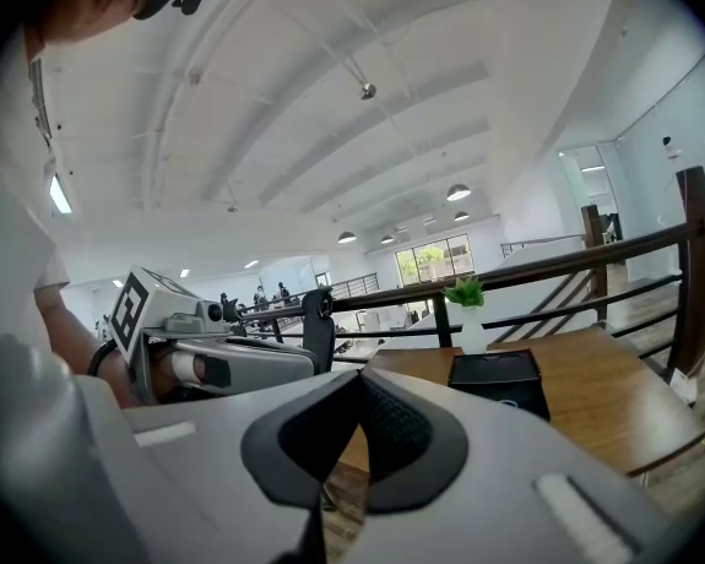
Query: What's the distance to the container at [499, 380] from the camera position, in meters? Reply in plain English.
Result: The depth of the container at [499, 380] is 0.375 m.
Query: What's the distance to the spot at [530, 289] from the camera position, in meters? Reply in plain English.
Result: The depth of the spot at [530, 289] is 1.595 m.
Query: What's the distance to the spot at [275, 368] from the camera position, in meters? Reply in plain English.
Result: The depth of the spot at [275, 368] is 0.115 m.
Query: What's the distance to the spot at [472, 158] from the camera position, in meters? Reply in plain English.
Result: The depth of the spot at [472, 158] is 3.783 m.
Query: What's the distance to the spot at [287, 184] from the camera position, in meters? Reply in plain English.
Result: The depth of the spot at [287, 184] is 4.077 m.
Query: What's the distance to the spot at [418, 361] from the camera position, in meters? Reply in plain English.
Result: The depth of the spot at [418, 361] is 0.745 m.
